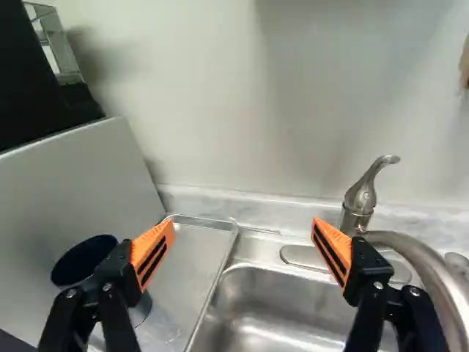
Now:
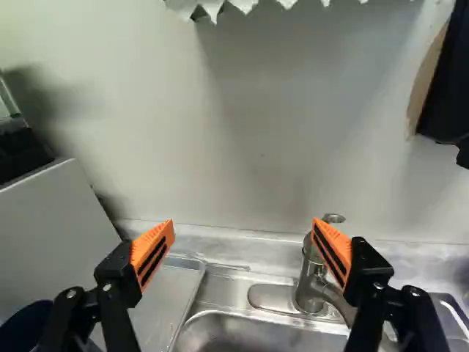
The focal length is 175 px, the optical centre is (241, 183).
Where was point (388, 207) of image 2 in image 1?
[431, 169]
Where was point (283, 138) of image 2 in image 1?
[329, 94]
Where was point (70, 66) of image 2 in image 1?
[123, 25]
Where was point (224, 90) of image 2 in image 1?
[272, 43]
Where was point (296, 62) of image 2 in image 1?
[350, 10]
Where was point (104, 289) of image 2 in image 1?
on the gripper
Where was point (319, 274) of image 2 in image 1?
[359, 227]
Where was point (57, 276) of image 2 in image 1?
[110, 222]
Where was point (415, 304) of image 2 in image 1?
on the gripper
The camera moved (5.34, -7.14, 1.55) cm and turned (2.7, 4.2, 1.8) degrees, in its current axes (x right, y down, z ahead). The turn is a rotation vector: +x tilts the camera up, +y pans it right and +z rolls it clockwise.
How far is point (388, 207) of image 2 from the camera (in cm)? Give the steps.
In image 1: (431, 169)
Lens distortion: too large to triangulate
Estimated depth: about 35.1 cm
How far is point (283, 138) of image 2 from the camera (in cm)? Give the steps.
In image 1: (329, 94)
Lens distortion: small
Corrected for the turn = (329, 94) rotated by (-2.7, -4.2, -1.8) degrees = (309, 104)
Shift in y = 104 - 138 = -34 px
Pixels from centre = 104 - 183 = -79 px
Depth = (focal length * move down - pixels from centre * move ahead) / shift = (175 * (-7.14) - (-79) * 1.55) / (-34) = (-1249.5 - (-122.45)) / (-34) = -1127.05 / (-34) = 33.1 cm
